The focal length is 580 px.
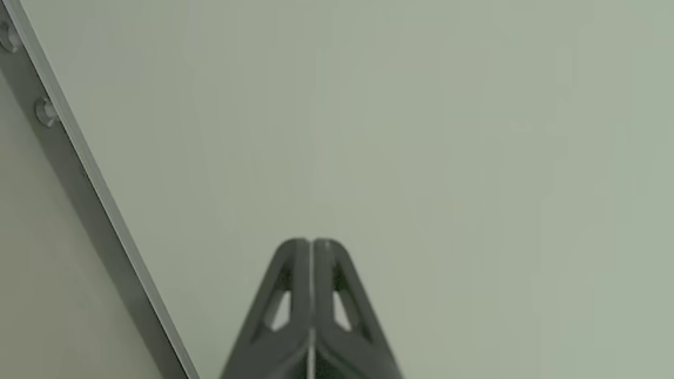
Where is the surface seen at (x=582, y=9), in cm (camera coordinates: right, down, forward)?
(23.1, -16.9, 56.7)

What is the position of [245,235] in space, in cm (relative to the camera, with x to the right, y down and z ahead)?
(-12.0, 6.1, 74.7)

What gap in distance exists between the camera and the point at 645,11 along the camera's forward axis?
0.56 metres

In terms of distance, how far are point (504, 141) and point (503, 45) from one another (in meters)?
0.11

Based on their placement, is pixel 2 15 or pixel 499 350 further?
pixel 499 350

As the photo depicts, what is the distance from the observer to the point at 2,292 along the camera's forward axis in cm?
62.4

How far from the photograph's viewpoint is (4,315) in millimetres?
618

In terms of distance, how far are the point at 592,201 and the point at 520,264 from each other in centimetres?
11.8

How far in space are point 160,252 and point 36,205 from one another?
0.556ft

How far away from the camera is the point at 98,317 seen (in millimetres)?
792

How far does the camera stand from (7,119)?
2.230ft

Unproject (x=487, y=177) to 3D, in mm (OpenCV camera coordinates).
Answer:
(172, -12, 674)

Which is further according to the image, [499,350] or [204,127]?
[499,350]

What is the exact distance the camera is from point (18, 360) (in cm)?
62.7

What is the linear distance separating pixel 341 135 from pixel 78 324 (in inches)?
17.25

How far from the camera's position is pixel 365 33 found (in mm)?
607

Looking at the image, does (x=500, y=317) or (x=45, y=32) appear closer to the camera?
(x=45, y=32)

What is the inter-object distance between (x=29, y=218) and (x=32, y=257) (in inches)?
1.92

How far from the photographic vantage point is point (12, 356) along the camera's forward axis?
622 mm

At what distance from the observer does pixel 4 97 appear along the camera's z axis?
2.224ft

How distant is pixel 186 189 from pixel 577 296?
51.4cm
